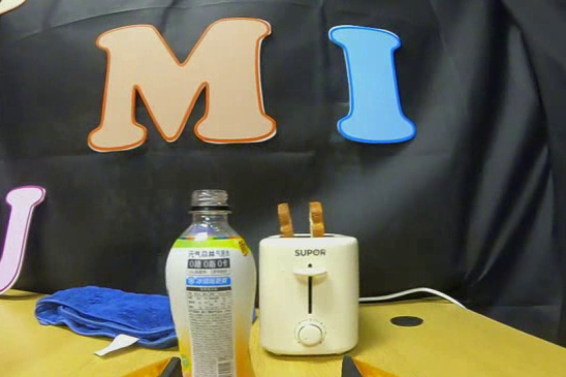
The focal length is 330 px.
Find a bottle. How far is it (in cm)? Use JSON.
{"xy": [211, 261], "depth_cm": 21.8}
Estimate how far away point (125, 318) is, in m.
0.49
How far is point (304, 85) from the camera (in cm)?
62.4
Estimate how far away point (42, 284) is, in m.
0.68
